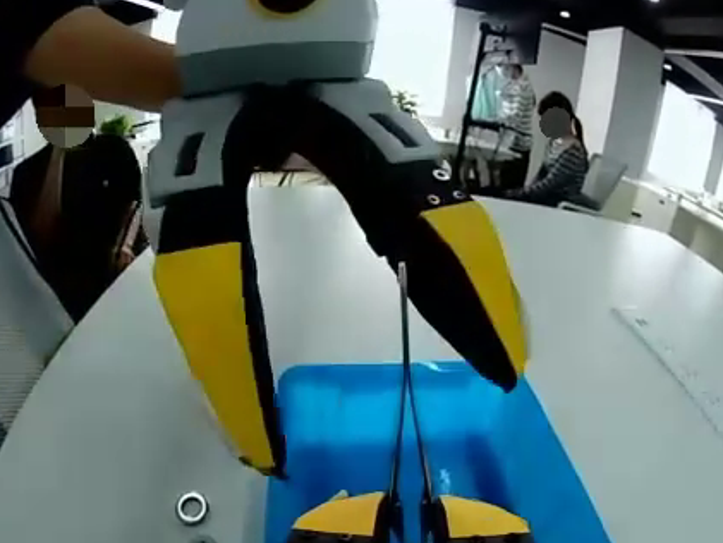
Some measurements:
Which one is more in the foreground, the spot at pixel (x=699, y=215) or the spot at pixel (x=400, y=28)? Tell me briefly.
Looks like the spot at pixel (x=699, y=215).
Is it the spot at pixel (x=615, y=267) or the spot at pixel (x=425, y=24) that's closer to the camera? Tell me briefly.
The spot at pixel (x=615, y=267), I think.
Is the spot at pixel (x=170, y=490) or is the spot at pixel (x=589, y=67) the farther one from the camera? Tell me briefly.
The spot at pixel (x=589, y=67) sits farther back.
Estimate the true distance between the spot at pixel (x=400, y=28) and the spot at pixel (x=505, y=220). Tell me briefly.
About 3.89 m apart.
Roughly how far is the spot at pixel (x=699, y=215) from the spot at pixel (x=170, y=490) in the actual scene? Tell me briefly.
~3.37 m
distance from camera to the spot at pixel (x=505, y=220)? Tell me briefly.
Looks like 0.61 m.
